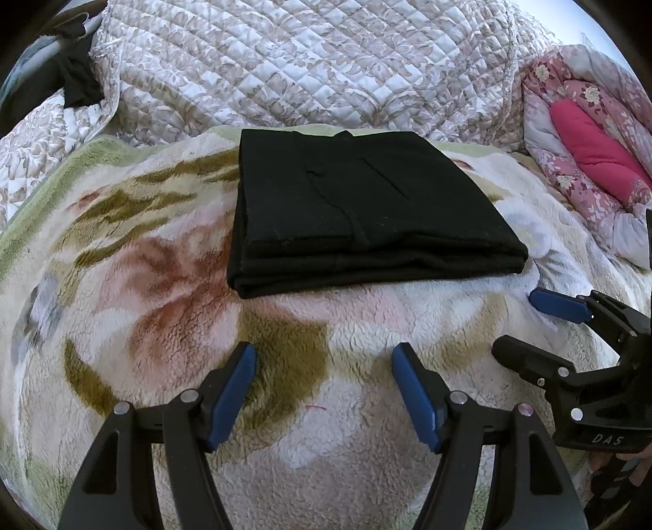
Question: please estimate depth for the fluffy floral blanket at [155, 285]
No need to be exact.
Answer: Around 15 cm

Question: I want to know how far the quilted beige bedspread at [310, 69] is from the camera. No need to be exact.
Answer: Around 29 cm

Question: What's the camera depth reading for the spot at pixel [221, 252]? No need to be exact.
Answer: Around 17 cm

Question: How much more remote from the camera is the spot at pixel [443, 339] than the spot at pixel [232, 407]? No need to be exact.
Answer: Around 4 cm

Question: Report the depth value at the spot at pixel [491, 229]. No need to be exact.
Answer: Around 15 cm

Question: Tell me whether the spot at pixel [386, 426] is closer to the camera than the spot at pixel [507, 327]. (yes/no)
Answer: Yes

